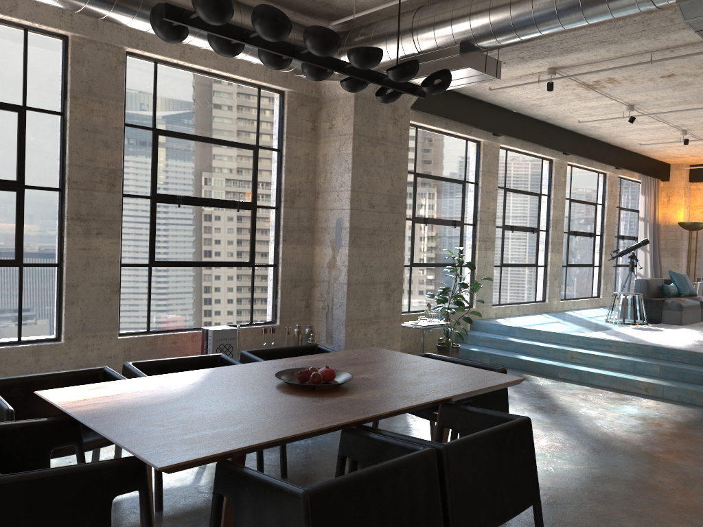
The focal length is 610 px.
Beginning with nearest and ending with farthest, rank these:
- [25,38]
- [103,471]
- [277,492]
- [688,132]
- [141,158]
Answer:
[277,492] < [103,471] < [25,38] < [141,158] < [688,132]

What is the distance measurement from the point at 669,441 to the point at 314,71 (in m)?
4.14

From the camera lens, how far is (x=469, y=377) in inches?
145

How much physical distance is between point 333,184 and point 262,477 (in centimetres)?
484

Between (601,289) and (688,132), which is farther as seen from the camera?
(601,289)

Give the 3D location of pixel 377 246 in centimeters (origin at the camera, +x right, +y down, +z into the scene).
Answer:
(30, -19, 682)

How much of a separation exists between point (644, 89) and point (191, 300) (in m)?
6.21

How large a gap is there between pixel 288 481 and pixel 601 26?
4.12 meters

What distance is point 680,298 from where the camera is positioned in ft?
32.6

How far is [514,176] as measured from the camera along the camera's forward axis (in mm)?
9943

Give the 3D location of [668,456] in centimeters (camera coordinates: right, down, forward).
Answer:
(243, 148, 467)

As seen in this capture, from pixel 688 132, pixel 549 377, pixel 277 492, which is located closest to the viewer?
pixel 277 492

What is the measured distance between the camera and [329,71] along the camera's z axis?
349cm

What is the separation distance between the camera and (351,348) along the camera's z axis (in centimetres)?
662

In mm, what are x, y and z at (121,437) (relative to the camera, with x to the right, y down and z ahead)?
(-891, 673, 2356)

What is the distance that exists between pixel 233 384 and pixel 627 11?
11.6ft

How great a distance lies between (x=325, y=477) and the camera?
13.1 feet

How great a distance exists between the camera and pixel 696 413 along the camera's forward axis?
19.6 ft

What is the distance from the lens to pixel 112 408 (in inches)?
108

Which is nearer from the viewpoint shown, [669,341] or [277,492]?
[277,492]

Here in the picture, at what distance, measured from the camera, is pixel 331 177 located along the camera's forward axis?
6700mm

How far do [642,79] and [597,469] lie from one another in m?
5.10
